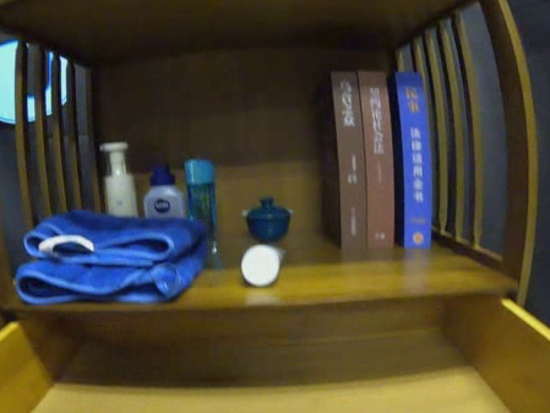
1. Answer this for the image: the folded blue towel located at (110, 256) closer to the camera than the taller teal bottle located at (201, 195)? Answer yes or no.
yes
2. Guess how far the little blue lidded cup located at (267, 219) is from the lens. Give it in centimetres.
~56.2 centimetres
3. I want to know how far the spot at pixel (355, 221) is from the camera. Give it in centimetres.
~52.6 centimetres
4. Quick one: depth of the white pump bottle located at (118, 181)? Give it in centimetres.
~54.3 centimetres
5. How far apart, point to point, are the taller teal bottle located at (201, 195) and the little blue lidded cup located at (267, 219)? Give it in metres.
~0.100 metres
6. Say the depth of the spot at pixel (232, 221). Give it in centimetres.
~69.1 centimetres
